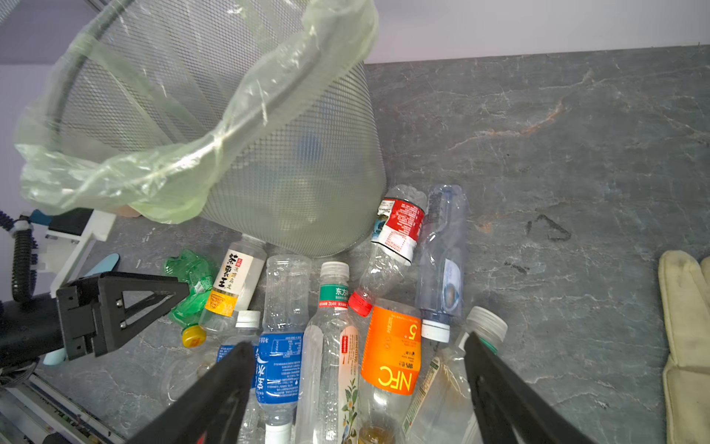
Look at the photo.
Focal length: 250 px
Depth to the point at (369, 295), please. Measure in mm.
Roughly 327 mm
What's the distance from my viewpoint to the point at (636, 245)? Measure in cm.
Roughly 29.6 cm
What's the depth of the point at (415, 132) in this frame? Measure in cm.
Roughly 43.4 cm
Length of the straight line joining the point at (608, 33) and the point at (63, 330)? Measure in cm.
Roughly 76.4 cm
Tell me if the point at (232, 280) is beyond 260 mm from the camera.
Yes
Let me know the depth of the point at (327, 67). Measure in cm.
Roughly 14.1 cm
